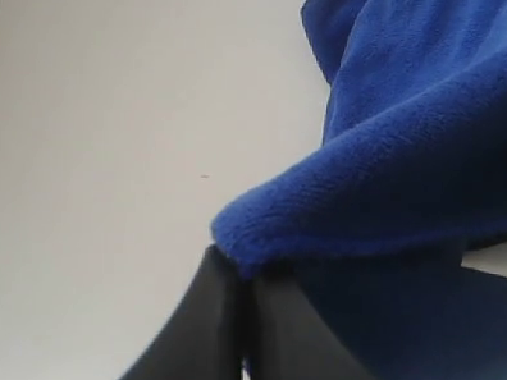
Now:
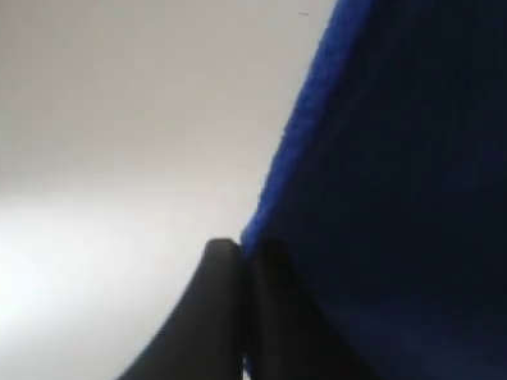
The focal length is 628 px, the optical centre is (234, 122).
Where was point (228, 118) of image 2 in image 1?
[139, 282]
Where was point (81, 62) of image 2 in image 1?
[6, 252]
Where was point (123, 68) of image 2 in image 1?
[46, 252]
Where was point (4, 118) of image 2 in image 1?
out of view
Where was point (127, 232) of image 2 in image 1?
out of view
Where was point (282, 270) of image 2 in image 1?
on the gripper
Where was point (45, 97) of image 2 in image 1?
out of view
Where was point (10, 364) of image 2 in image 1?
out of view
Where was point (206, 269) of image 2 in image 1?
on the gripper
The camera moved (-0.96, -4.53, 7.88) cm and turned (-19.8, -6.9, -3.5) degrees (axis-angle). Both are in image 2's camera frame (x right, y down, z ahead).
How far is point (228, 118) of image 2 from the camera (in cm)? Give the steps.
Match in image 1: (139, 282)
Lens distortion: small
With the camera's turn undone = (139, 282) rotated by (19.8, 6.9, 3.5) degrees = (215, 57)
Disparity in y = 57 − 118 = -61 px
Pixels from centre = 57 − 122 = -65 px
Depth = (focal length × move down − pixels from centre × move ahead) / disparity = (628 × (-4.53) − (-65) × 7.88) / (-61) = (-2844.84 − (-512.2)) / (-61) = -2332.64 / (-61) = 38.2 cm
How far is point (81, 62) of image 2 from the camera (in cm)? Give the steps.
Match in image 1: (6, 252)
Lens distortion: small
With the camera's turn undone = (6, 252) rotated by (19.8, 6.9, 3.5) degrees = (90, 20)
Disparity in y = 20 − 62 = -42 px
Pixels from centre = 20 − 122 = -102 px
Depth = (focal length × move down − pixels from centre × move ahead) / disparity = (628 × (-4.53) − (-102) × 7.88) / (-42) = (-2844.84 − (-803.76)) / (-42) = -2041.08 / (-42) = 48.6 cm
